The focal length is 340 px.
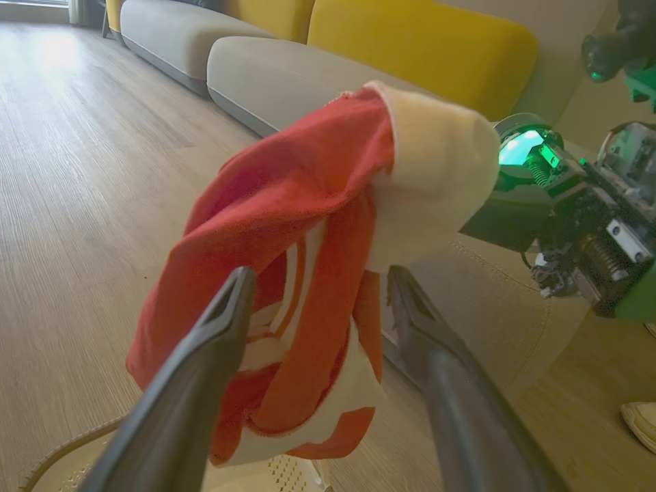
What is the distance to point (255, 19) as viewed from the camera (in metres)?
1.989

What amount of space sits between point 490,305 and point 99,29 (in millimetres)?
3542

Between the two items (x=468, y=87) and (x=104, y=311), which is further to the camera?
(x=468, y=87)

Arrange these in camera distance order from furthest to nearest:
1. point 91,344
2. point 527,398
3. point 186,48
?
point 186,48 → point 527,398 → point 91,344

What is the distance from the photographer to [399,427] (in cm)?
60.8

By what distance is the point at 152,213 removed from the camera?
933 millimetres

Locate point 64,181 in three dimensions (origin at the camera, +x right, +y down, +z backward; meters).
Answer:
(-0.774, -0.190, -0.964)

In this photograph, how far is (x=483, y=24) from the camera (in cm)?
125.8

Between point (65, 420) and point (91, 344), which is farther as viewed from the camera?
point (91, 344)

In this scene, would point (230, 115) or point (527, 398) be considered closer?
point (527, 398)

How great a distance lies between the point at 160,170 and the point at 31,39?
6.567 feet

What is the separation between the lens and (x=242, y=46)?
4.589 ft

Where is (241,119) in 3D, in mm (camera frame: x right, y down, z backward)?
(-396, -575, -1506)

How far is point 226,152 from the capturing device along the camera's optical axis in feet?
4.335

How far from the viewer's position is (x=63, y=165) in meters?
1.029

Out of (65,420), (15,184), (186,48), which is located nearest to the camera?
(65,420)

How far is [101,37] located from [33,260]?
2.551 metres

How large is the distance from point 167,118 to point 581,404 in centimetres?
174.4

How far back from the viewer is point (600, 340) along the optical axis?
921 mm

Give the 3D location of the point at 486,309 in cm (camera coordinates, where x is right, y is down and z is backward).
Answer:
(22.5, 9.0, -47.4)

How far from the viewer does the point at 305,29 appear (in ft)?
5.971

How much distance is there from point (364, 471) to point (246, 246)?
56.8 cm

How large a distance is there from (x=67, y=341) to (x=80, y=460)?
1.026 feet
